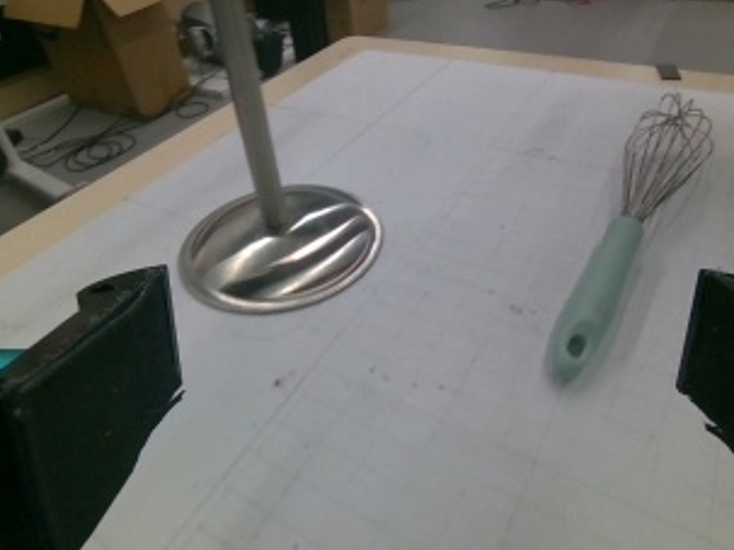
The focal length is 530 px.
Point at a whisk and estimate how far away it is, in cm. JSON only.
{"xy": [669, 146], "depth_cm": 45.3}
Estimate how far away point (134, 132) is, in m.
2.011
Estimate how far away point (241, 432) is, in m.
0.265
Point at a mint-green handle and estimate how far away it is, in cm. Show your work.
Pixel: (580, 325)
Edges: (575, 289), (616, 309)
Size in pixels = sqrt((616 - 575)^2 + (309 - 289)^2) = 46 px
True size: about 2.4 cm
Depth = focal length * true size / size in pixels = 530 * 2.4 / 46 = 27.7 cm
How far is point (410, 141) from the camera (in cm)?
49.4
